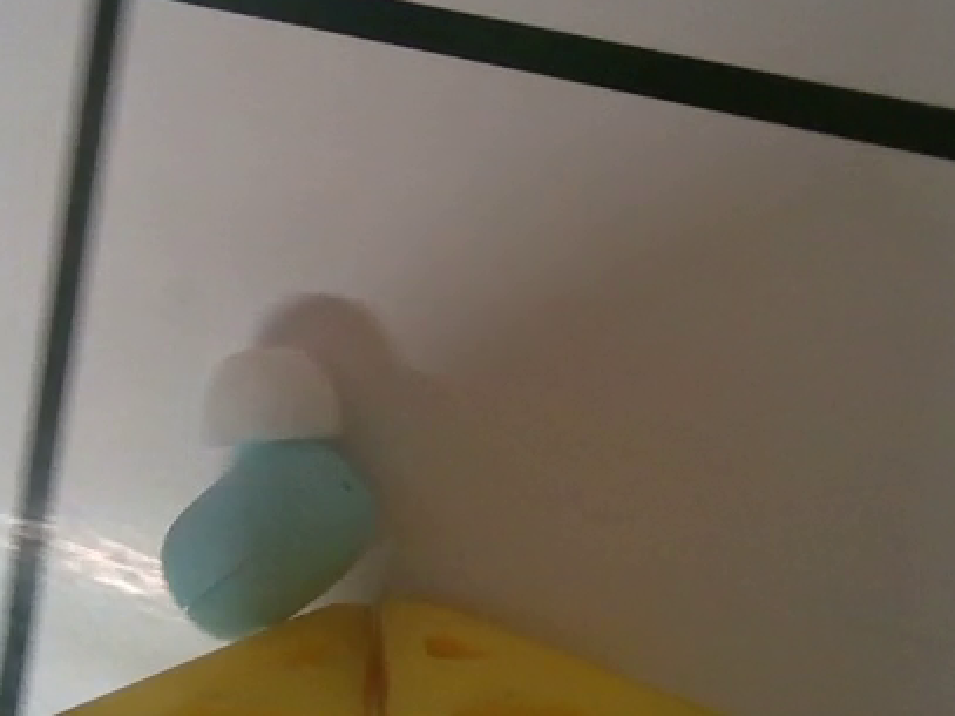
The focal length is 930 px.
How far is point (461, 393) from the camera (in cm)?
8.9
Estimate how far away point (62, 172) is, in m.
0.10
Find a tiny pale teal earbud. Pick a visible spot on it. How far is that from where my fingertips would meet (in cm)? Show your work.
Where the fingertips would meet: pixel (376, 650), depth ≈ 9.3 cm
Tiny pale teal earbud: pixel (280, 527), depth ≈ 8.8 cm
Ahead = object depth − fingertip depth = 8.8 − 9.3 = -0.5 cm
Right of the fingertips ≈ -0.9 cm
Down from the fingertips ≈ -1.4 cm
Distance = √(ahead² + right² + down²) = √((-0.5)² + (-0.9)² + (-1.4)²) = 1.7 cm
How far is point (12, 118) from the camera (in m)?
0.10
